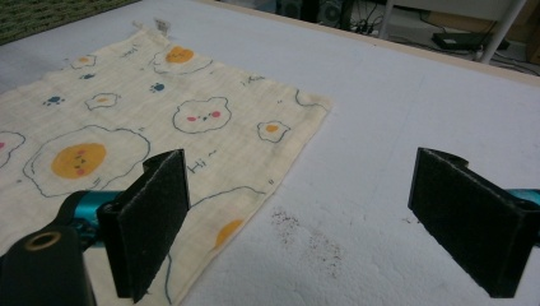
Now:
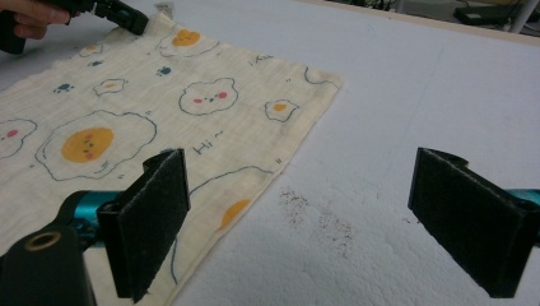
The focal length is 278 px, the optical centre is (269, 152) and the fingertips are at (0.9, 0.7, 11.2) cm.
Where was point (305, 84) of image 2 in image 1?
[295, 106]
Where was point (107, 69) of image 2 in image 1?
[100, 83]
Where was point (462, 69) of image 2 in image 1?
[442, 97]
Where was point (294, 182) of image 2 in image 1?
[286, 203]
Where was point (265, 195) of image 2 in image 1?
[258, 215]
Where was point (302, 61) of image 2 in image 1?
[293, 84]
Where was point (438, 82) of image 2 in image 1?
[420, 108]
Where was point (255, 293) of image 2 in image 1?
out of view
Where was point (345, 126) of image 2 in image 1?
[334, 149]
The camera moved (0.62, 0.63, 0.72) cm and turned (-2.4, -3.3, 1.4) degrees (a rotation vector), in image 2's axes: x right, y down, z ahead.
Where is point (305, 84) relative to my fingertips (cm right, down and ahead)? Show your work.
Match in image 1: (295, 106)
Lens distortion: small
Without the rotation = (295, 106) rotated by (2.4, 3.3, -1.4) degrees = (310, 93)
Disparity in y = 93 - 84 = 9 px, too small to triangulate
Depth by eye ≈ 25.0 cm
Right of the camera = (x - centre x) * depth / focal length = (305 - 269) * 25.0 / 278 = 3.2 cm
Down from the camera = (y - centre y) * depth / focal length = (84 - 152) * 25.0 / 278 = -6.1 cm
From the fingertips = (right, down, depth) - fingertips = (3.2, -6.1, 25.0) - (0.9, 0.7, 11.2) = (2.3, -6.8, 13.8) cm
If I closed now, would that point be between the fingertips? no
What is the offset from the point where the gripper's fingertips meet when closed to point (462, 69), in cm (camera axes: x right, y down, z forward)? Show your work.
Match in image 1: (442, 97)
Lens distortion: small
Without the rotation = (442, 97) rotated by (2.4, 3.3, -1.4) degrees = (465, 78)
Disparity in y = 78 - 69 = 9 px, too small to triangulate
Depth by eye ≈ 25.5 cm
Right of the camera ≈ 17.9 cm
Down from the camera ≈ -7.7 cm
From the fingertips = (right, down, depth) - fingertips = (17.9, -7.7, 25.5) - (0.9, 0.7, 11.2) = (17.0, -8.4, 14.3) cm
If I closed now, would that point be between the fingertips? no
